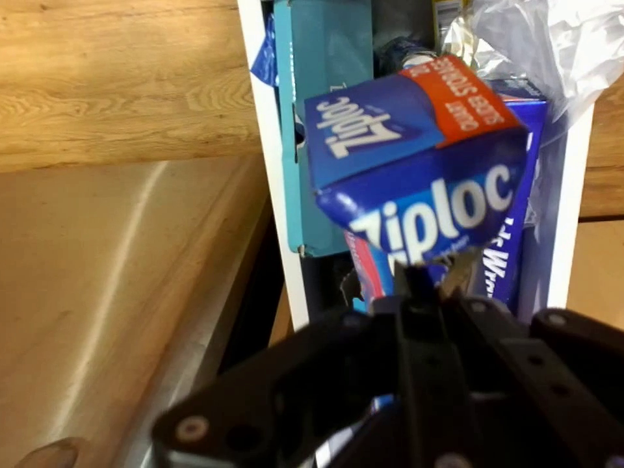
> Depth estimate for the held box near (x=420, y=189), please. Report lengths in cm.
about 11.7 centimeters
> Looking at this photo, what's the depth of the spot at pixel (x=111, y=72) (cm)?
about 94.0 centimeters
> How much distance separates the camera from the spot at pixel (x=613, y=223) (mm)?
about 931 millimeters
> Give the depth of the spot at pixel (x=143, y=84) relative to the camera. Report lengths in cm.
about 94.5 centimeters
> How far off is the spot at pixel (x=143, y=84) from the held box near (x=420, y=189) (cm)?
about 94.3 centimeters
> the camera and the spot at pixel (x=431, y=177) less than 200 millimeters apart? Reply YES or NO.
YES
